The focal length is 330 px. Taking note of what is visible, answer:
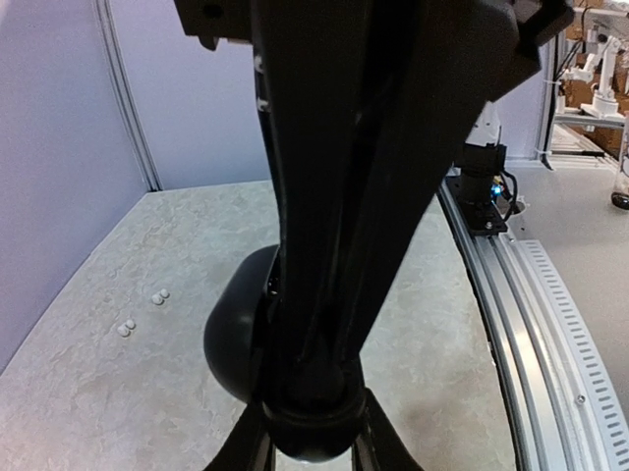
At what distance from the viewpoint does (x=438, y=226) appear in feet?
1.729

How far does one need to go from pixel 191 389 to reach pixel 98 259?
1.315 feet

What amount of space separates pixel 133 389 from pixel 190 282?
0.644 ft

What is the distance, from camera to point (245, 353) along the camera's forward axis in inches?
2.50

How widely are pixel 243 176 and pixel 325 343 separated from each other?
0.802 metres

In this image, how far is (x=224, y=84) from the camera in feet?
2.305

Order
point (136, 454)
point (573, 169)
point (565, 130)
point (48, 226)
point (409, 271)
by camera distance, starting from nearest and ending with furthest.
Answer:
point (136, 454) < point (409, 271) < point (48, 226) < point (573, 169) < point (565, 130)

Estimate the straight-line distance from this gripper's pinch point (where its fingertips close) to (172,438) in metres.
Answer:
0.290

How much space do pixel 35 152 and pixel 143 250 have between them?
0.980ft

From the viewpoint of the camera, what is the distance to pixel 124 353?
38.3 cm

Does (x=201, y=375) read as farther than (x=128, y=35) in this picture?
No

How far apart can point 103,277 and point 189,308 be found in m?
0.228

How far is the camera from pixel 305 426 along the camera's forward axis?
0.199 feet

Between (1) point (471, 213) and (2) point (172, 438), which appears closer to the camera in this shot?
(2) point (172, 438)

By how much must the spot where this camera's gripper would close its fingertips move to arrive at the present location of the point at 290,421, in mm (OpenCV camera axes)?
(-5, -13, -31)

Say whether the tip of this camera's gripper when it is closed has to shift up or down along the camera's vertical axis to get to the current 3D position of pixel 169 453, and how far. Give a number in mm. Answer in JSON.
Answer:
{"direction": "down", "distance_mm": 175}

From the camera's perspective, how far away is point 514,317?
0.350 meters

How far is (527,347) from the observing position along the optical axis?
1.022ft

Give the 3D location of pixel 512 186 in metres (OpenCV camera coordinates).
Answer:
(0.409, -0.090, 0.595)

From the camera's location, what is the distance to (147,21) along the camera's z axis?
24.47 inches

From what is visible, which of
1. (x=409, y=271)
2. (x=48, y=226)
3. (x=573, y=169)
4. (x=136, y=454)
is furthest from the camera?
(x=573, y=169)

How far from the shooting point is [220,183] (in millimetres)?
855

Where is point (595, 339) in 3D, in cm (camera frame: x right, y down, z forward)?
(34.7, 13.2, 29.2)

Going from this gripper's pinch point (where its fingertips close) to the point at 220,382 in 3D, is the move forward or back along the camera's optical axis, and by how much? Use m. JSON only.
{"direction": "back", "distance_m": 0.027}

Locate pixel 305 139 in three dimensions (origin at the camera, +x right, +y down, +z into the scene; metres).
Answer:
(-0.001, -0.014, 0.051)

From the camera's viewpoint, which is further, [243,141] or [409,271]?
[243,141]

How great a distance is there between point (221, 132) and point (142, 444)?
0.683 m
